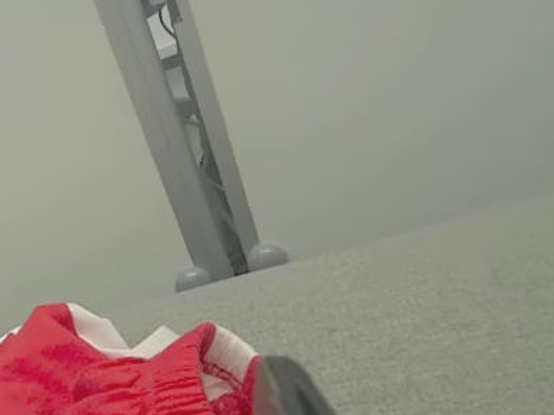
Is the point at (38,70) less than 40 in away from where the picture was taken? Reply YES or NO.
YES
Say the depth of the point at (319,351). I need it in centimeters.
31.3 cm
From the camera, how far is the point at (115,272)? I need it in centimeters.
72.6 cm
